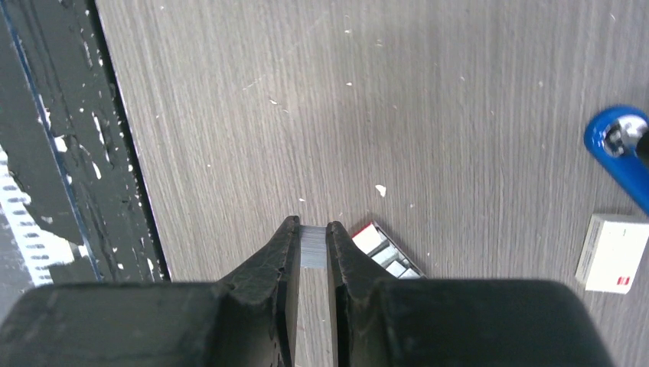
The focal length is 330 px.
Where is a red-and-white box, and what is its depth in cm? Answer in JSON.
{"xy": [618, 232], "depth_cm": 23.5}
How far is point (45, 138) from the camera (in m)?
0.261
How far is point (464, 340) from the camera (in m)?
0.031
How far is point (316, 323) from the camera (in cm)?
29.9
